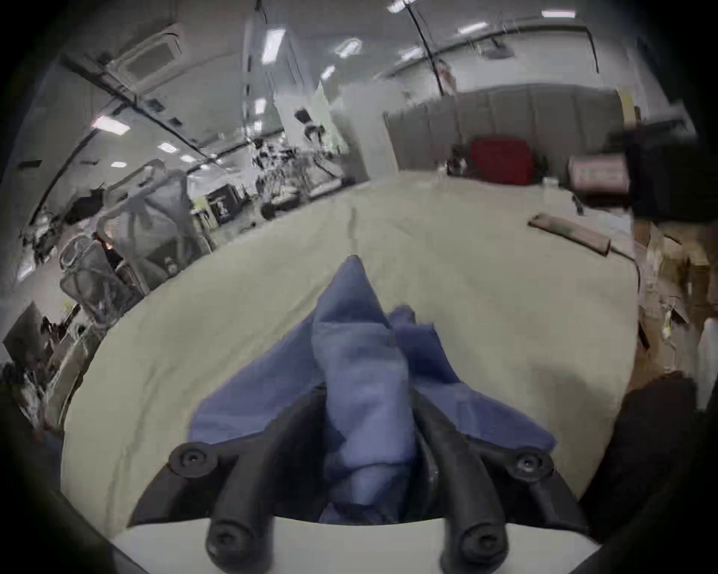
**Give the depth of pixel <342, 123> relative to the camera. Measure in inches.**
105.3 inches

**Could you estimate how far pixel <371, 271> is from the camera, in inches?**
11.4 inches

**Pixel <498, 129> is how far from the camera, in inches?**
19.2 inches

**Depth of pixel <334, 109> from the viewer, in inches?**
103.1 inches

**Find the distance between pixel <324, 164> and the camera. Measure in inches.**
105.0 inches

